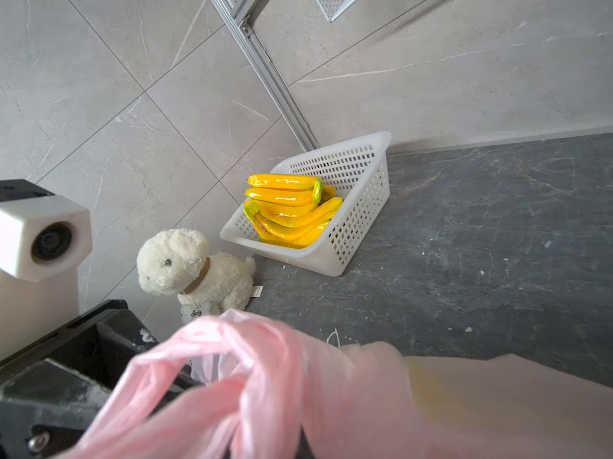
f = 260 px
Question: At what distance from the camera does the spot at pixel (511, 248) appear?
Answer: The distance from the camera to the spot at pixel (511, 248) is 32.5 cm.

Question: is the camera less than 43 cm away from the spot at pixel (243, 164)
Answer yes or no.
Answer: no

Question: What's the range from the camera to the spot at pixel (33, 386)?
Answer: The distance between the lens and the spot at pixel (33, 386) is 9.1 cm.

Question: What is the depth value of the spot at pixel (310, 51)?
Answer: Along the camera's viewing axis, the spot at pixel (310, 51) is 58.2 cm out.

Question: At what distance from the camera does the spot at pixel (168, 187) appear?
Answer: In camera coordinates, the spot at pixel (168, 187) has a depth of 58.9 cm.

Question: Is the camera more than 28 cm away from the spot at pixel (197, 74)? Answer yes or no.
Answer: yes

